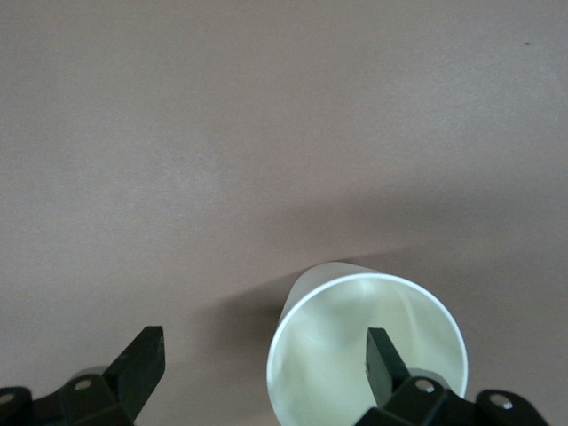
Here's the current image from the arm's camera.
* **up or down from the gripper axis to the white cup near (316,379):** Down.
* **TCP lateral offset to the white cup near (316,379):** 2.6 cm to the right.
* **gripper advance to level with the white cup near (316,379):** 1.7 cm.
